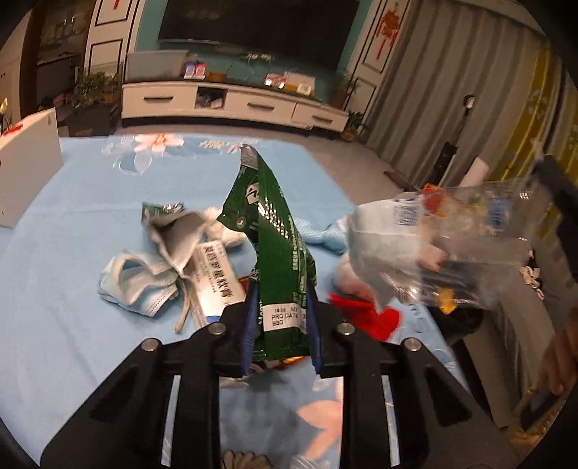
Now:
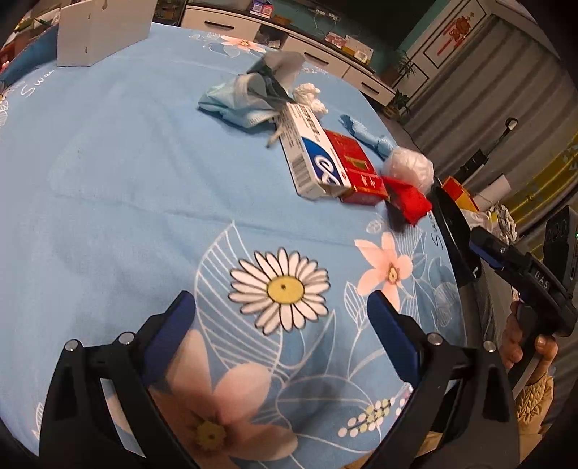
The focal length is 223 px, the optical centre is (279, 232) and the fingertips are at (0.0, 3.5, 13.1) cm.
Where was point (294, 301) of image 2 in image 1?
out of view
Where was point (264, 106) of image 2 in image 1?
[159, 285]
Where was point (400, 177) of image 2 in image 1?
[356, 292]
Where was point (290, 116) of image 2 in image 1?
[192, 282]
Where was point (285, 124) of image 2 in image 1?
[191, 293]
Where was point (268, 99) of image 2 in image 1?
[159, 275]
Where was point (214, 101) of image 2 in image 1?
[107, 294]
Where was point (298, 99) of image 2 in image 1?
[206, 237]
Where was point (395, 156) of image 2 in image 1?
[345, 268]
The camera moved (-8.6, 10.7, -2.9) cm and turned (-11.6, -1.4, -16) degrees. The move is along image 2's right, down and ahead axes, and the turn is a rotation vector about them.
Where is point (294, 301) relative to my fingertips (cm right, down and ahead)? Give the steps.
In image 1: out of view, so can't triangulate
Depth by eye ≈ 14.0 cm
Right of the camera ≈ 0.9 cm
Down from the camera ≈ 4.5 cm
Offset = (right, down, depth) - fingertips = (0.9, 4.5, 14.0) - (0.0, 3.5, 13.1) = (0.9, 1.0, 0.9) cm
Is that point where the fingertips would close? maybe
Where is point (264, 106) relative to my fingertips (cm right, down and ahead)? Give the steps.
In image 1: (159, 285)
Lens distortion: too large to triangulate
Depth by eye ≈ 19.1 cm
Right of the camera ≈ -1.5 cm
Down from the camera ≈ -12.2 cm
Offset = (right, down, depth) - fingertips = (-1.5, -12.2, 19.1) - (0.0, 3.5, 13.1) = (-1.5, -15.7, 6.0) cm
Is that point where the fingertips would close? no
